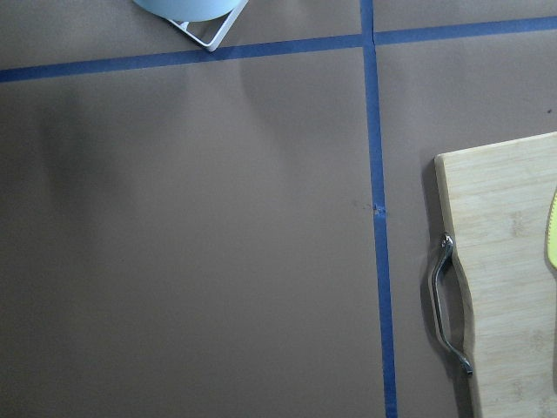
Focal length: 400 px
Question: Quick sanity check: the point at x=169, y=201 more than 700 millimeters out from the camera? Yes or no?
Answer: no

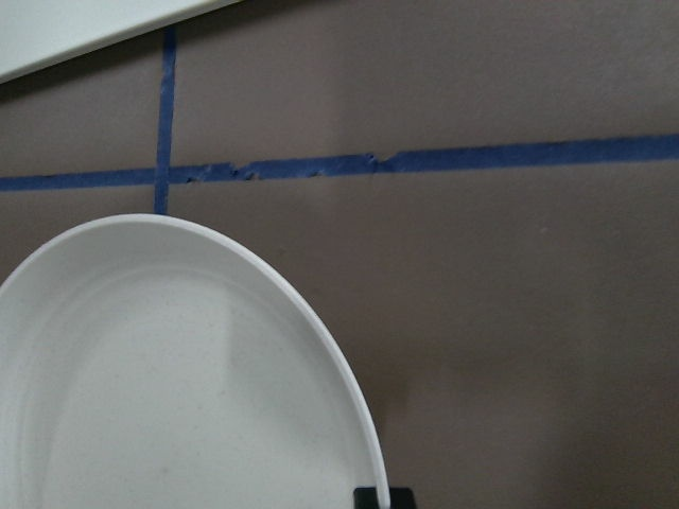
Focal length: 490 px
Question: Quick sanity check: the point at x=471, y=139 more than 400 millimeters out from the camera? Yes or no?
Answer: no

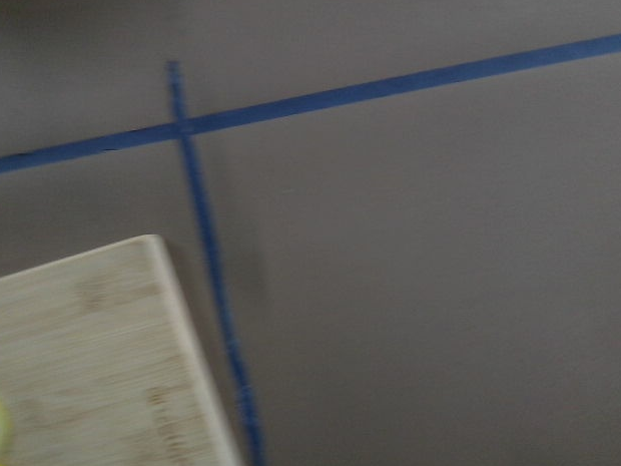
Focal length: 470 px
Question: Quick sanity check: the point at x=457, y=443 more than 500 millimeters out from the camera? Yes or no?
Answer: no

